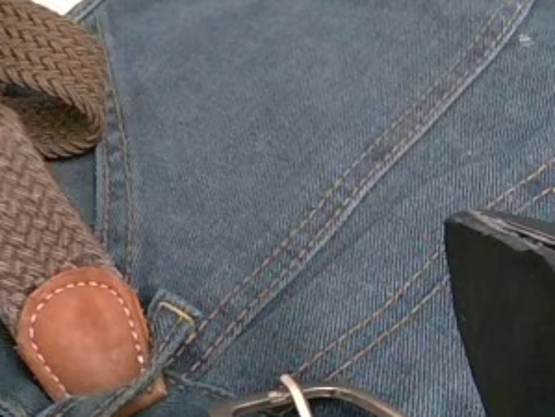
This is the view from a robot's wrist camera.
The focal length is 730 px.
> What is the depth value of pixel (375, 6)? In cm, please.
26.9
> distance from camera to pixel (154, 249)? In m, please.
0.202
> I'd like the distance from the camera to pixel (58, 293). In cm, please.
17.7
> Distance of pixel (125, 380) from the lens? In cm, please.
17.0
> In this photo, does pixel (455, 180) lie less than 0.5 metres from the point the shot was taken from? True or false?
True.
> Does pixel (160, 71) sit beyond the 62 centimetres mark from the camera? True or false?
False.
